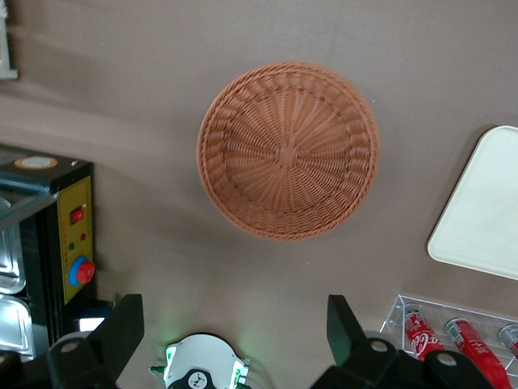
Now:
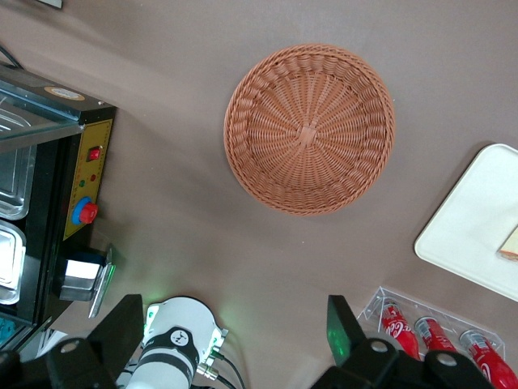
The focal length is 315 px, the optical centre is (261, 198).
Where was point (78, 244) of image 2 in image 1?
[85, 300]
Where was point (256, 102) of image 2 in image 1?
[227, 132]
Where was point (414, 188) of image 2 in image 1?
[415, 188]
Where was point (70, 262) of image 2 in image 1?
[79, 320]
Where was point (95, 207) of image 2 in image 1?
[92, 265]
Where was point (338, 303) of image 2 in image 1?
on the gripper
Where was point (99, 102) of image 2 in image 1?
[72, 163]
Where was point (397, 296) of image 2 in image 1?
[419, 301]
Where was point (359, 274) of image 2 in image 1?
[374, 285]
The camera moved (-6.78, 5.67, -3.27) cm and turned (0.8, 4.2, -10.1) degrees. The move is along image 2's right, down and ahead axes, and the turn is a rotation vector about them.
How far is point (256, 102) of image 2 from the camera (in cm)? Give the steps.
In image 1: (227, 132)
Lens distortion: small
Without the rotation = (227, 132) rotated by (-0.8, -4.2, 10.1) degrees = (216, 129)
Disparity in x = 216 - 256 = -40 px
Pixels from centre = 216 - 261 = -45 px
Depth = (focal length * move right - pixels from centre * move ahead) / disparity = (315 * (-6.78) - (-45) * (-3.27)) / (-40) = (-2135.7 - 147.15) / (-40) = -2282.85 / (-40) = 57.1 cm
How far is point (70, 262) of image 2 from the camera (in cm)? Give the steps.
In image 1: (79, 320)
Lens distortion: small
Without the rotation = (79, 320) rotated by (-0.8, -4.2, 10.1) degrees = (25, 293)
Disparity in x = 25 - 70 = -45 px
Pixels from centre = 25 - 261 = -236 px
Depth = (focal length * move right - pixels from centre * move ahead) / disparity = (315 * (-6.78) - (-236) * (-3.27)) / (-45) = (-2135.7 - 771.72) / (-45) = -2907.42 / (-45) = 64.6 cm
